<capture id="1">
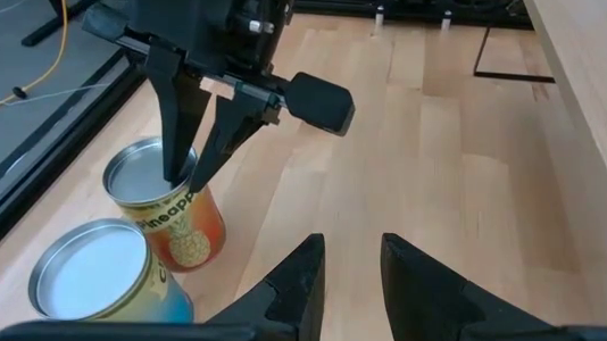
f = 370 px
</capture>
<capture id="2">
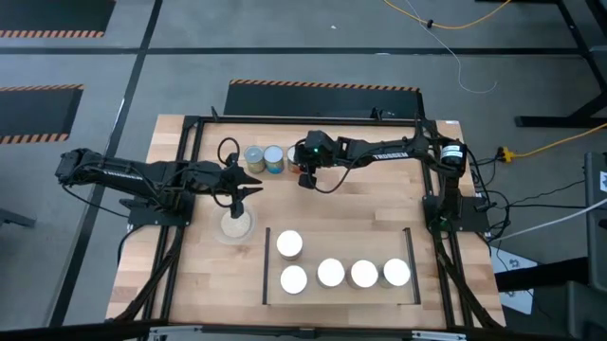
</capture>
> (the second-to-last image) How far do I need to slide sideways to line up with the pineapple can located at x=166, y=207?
left 4.5 inches
